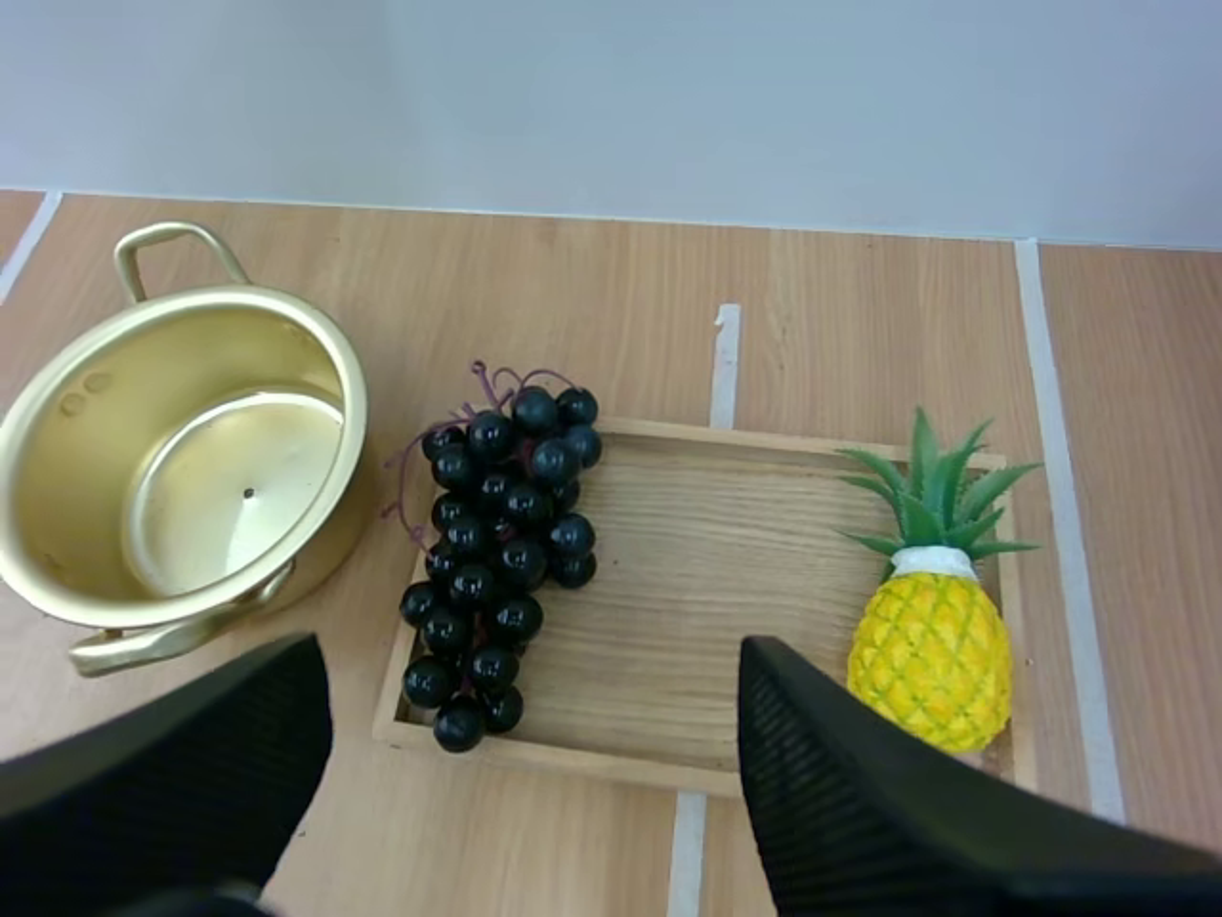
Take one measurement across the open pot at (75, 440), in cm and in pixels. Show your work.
Actual size ≈ 16.3 cm
Edges: (85, 625), (299, 299)
Size in the image = √((299 - 85)² + (625 - 299)²) = 390 px
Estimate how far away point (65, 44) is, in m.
0.388
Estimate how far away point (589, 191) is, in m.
0.435
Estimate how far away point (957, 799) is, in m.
0.066
